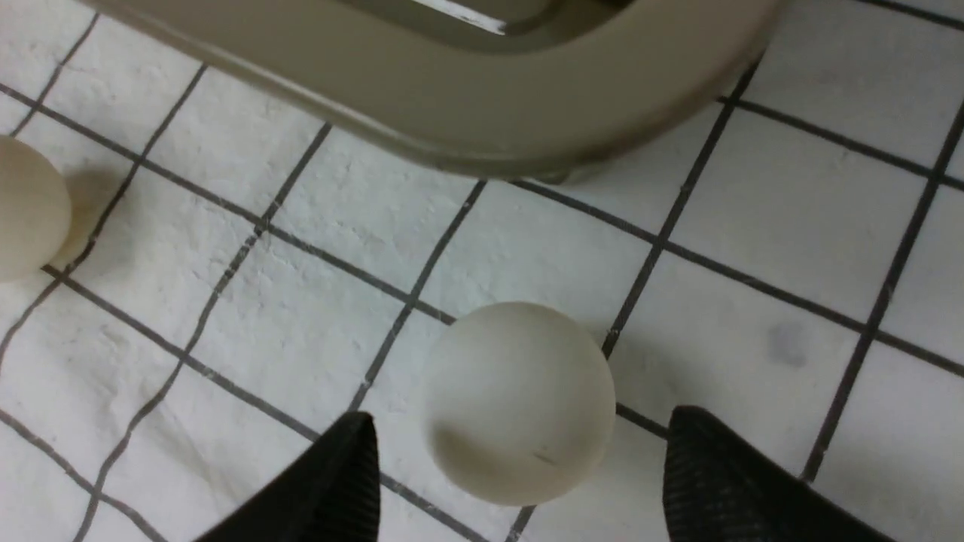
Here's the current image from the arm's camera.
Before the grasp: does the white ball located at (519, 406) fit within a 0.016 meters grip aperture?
no
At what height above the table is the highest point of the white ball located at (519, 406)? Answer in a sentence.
The top of the white ball located at (519, 406) is 0.035 meters above the table.
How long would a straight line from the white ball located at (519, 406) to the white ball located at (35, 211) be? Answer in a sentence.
The 3D distance between the white ball located at (519, 406) and the white ball located at (35, 211) comes to 0.140 meters.
